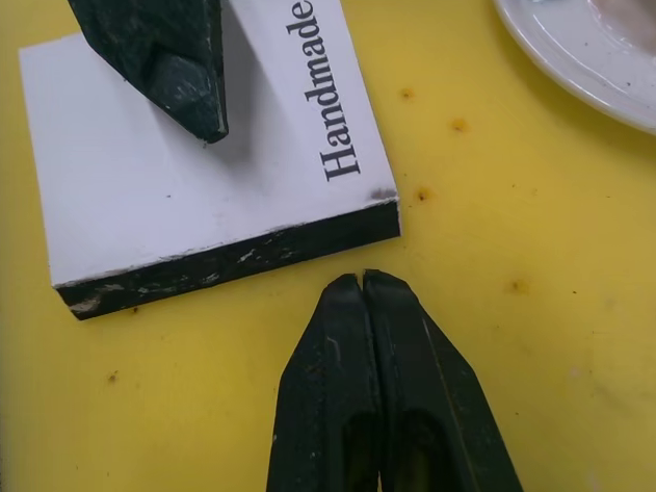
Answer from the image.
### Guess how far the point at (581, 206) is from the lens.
The depth is 104 millimetres.

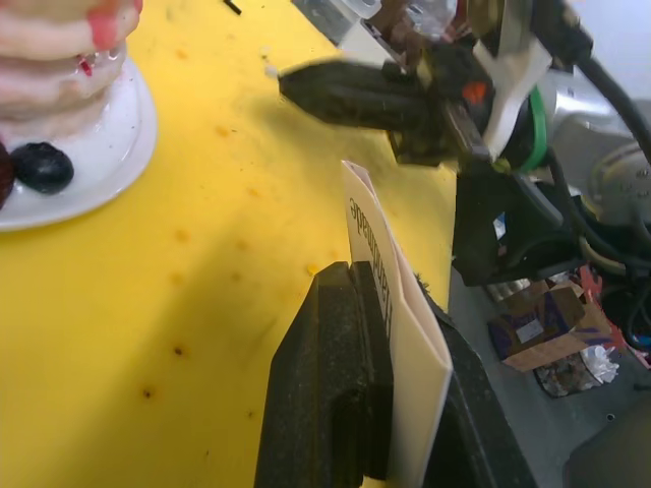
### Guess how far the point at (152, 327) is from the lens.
The depth is 111 millimetres.

